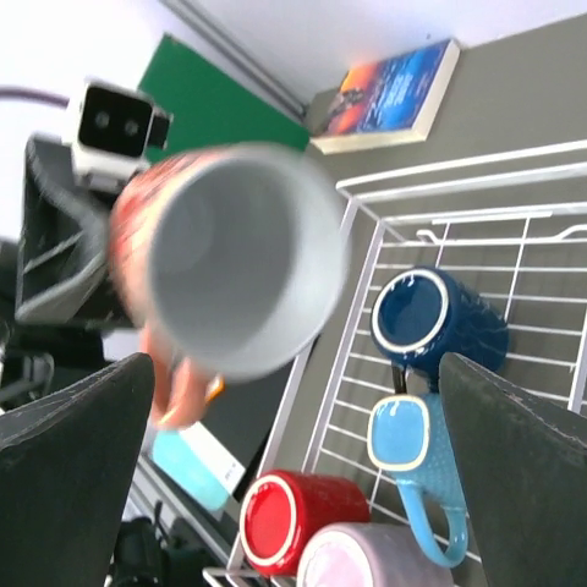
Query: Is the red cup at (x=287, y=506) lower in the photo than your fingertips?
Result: yes
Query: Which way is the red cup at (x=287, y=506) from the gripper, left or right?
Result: left
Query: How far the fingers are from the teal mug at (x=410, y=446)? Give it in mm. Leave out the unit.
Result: 192
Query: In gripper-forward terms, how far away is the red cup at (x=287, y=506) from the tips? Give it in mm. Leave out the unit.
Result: 40
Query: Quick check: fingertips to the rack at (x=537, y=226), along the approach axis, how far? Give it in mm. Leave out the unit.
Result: 271
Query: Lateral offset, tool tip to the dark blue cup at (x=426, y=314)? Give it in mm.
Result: 95 to the right
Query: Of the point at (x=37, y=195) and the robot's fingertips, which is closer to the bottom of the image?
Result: the robot's fingertips
